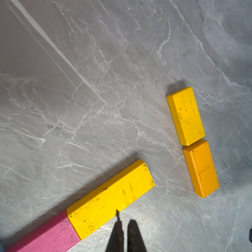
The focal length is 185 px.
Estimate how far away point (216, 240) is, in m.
0.26
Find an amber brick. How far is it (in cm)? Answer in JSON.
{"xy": [202, 167], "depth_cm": 22.6}
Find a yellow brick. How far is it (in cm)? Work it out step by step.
Position in the image: (111, 198)
Edges: (101, 185), (120, 211)
Size in the image = sqrt((120 - 101)^2 + (211 - 185)^2) = 32 px
Actual size ≈ 3.2 cm
Distance from the camera = focal length * actual size / size in the image = 185 * 3.2 / 32 = 18.5 cm
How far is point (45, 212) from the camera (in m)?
0.18
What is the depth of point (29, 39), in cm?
16.8
